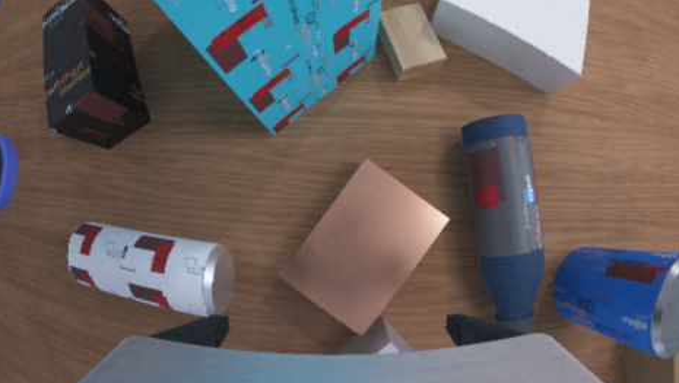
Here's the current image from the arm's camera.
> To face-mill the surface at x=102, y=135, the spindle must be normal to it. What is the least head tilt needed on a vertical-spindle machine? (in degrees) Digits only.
90
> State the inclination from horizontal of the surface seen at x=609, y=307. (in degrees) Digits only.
90
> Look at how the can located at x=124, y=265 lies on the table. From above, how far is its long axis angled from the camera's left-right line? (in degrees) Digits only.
4
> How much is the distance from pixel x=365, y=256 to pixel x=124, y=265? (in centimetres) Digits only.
16.6
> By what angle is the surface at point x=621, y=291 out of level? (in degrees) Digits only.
90
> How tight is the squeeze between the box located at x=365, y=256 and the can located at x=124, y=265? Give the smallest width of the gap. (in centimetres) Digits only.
3.8
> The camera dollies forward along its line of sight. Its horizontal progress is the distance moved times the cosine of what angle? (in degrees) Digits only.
85
